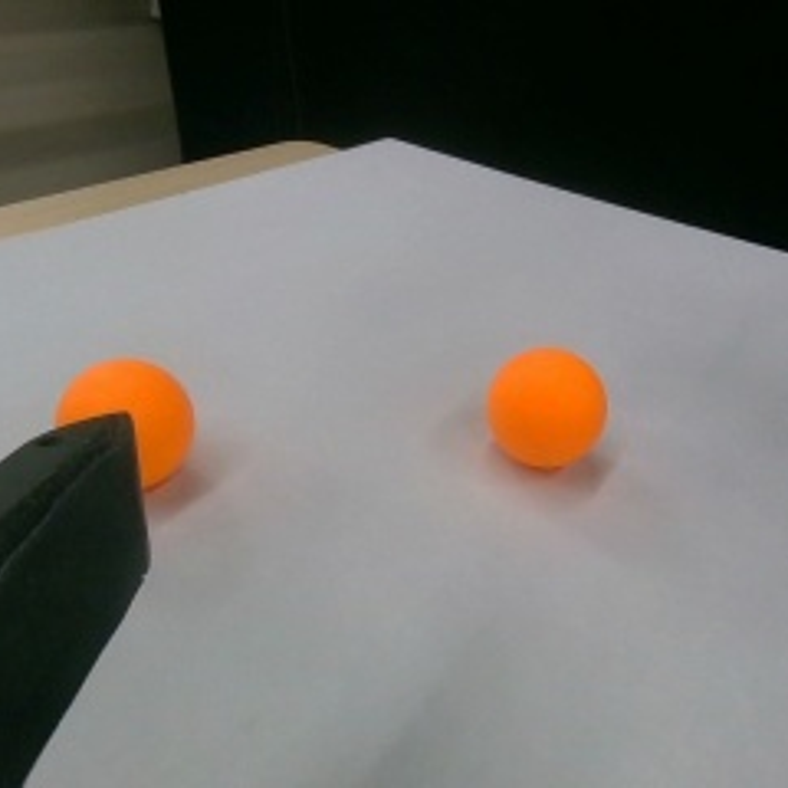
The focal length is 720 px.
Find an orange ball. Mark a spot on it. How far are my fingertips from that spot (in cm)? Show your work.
Where the fingertips would meet: at (465, 441), depth ≈ 11.4 cm
Orange ball: at (129, 385), depth ≈ 20.7 cm
Ahead = object depth − fingertip depth = 20.7 − 11.4 = 9.3 cm
Right of the fingertips ≈ -9.0 cm
Down from the fingertips ≈ -1.0 cm
Straight-line distance = √(ahead² + right² + down²) = √(9.3² + (-9.0)² + (-1.0)²) = 13.0 cm
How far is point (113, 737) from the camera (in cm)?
15.9
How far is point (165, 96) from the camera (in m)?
1.58
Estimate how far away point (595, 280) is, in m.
0.38
